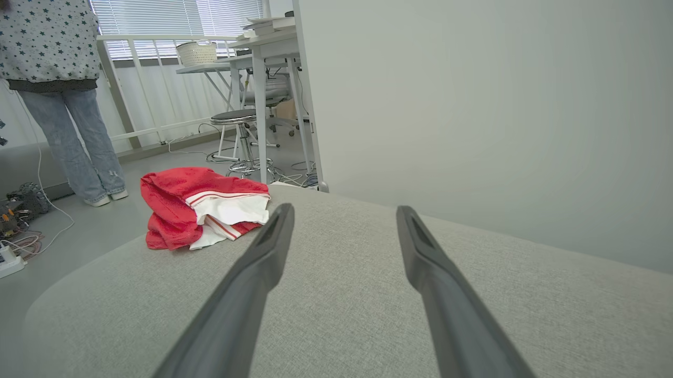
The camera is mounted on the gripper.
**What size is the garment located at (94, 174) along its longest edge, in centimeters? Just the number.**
65.3

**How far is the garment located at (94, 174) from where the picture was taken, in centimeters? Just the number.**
159.8

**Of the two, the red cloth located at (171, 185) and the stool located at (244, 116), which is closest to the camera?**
red cloth

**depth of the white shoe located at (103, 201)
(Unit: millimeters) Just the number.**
1653

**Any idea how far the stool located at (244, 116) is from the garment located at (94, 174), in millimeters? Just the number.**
1072

